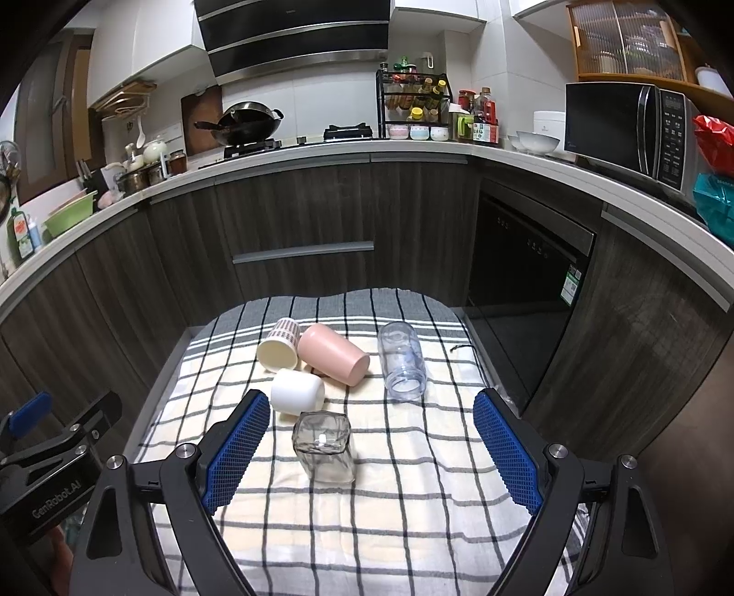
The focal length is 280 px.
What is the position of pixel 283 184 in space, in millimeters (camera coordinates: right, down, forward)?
(-317, -474, 913)

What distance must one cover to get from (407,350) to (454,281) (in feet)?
2.812

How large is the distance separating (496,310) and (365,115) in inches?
46.34

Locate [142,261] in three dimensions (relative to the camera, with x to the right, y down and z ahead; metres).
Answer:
(-0.958, -0.227, 0.886)

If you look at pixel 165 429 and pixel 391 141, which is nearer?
pixel 165 429

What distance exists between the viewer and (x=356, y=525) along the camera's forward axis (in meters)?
0.267

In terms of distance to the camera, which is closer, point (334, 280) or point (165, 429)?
point (165, 429)

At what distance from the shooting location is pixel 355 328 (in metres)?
0.573

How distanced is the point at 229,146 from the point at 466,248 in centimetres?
116.2

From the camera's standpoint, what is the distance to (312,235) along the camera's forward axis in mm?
1046

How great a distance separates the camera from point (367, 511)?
283mm

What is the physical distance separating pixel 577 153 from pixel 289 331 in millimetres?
903

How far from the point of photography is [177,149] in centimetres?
115.8

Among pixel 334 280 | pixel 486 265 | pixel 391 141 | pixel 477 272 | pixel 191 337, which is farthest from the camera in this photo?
pixel 191 337

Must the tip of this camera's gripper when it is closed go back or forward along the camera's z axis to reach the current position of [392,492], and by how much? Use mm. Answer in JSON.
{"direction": "forward", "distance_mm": 173}

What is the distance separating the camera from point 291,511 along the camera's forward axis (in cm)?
28.0

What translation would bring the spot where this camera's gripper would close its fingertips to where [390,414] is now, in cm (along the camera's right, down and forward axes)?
(2.8, 11.2, 27.7)

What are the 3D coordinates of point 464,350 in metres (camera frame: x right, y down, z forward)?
(0.176, 0.065, 0.506)

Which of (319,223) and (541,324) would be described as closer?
(541,324)

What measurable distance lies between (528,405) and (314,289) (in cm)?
93.1

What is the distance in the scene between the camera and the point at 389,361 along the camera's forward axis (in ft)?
1.378

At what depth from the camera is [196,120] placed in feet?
3.558

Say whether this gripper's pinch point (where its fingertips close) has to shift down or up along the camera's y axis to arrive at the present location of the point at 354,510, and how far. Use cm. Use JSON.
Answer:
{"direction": "down", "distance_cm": 20.0}

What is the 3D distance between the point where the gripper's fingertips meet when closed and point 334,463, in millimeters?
204

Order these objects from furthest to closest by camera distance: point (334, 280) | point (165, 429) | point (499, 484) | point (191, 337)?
point (191, 337) → point (334, 280) → point (165, 429) → point (499, 484)

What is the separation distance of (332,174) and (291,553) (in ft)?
3.383

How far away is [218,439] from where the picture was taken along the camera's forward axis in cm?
7.7
